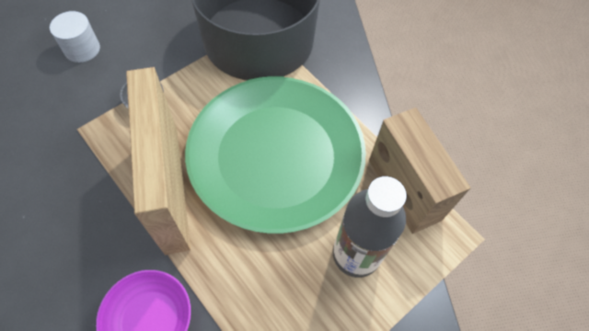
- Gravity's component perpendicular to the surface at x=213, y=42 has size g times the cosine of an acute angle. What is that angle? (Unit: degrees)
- 88 deg
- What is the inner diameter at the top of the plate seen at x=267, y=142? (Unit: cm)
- 21 cm
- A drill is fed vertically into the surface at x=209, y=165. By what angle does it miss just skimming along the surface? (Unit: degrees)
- 64 deg
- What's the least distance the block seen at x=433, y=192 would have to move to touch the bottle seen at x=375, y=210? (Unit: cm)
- 4 cm
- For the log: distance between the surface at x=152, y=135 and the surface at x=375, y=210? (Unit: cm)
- 22 cm
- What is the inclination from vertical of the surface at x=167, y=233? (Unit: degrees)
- 0 deg
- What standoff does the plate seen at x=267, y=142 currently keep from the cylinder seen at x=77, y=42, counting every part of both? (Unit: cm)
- 19 cm
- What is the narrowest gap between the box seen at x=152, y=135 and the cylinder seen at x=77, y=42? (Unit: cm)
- 16 cm
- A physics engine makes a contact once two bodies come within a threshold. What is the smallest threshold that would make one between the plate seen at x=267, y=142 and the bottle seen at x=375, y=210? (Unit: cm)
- 2 cm
